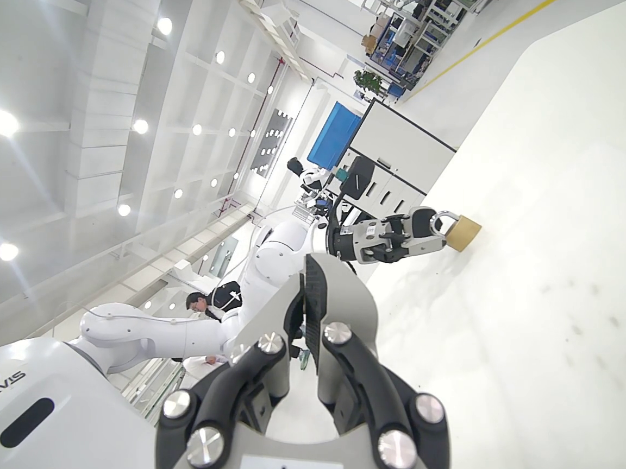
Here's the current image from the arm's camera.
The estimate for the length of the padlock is 6.3 cm.
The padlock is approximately 3.8 cm in width.
